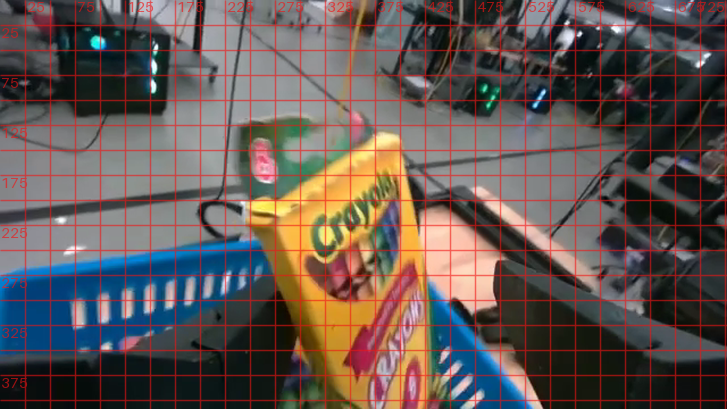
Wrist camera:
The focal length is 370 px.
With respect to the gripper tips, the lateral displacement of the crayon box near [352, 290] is 0.013 metres to the left.
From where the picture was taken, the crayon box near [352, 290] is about 0.089 metres away.
